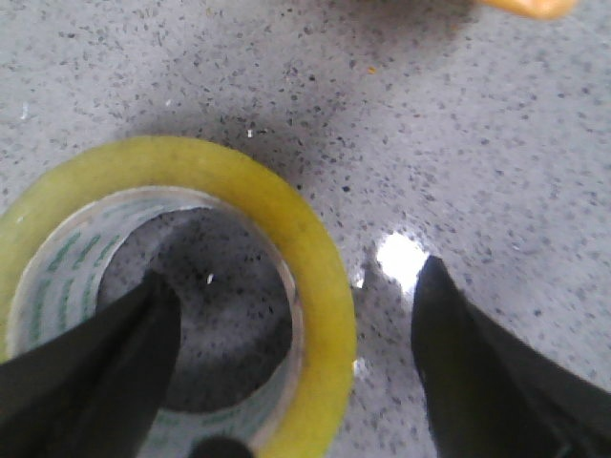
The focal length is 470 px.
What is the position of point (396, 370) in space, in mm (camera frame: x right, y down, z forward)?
(33, 60, 174)

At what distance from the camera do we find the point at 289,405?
0.126 m

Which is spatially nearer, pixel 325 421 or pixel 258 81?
pixel 325 421

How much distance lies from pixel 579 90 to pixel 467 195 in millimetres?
59

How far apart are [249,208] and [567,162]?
12.5cm

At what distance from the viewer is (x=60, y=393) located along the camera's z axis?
0.067m

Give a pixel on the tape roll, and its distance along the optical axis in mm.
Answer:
[315,259], 130 mm

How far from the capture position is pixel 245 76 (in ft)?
0.603

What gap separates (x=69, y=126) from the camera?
0.183m

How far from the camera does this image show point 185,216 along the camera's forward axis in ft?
0.590

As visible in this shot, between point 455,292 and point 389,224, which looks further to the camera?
point 389,224

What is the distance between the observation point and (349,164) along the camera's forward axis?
180 mm

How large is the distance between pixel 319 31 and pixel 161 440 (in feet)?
0.513

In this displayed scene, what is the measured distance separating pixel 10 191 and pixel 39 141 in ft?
0.072

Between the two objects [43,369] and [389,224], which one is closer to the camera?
[43,369]

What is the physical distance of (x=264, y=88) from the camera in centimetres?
18.3

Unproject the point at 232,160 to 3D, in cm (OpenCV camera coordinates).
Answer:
(-2.1, -1.3, 13.3)

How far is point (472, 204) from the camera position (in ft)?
0.584
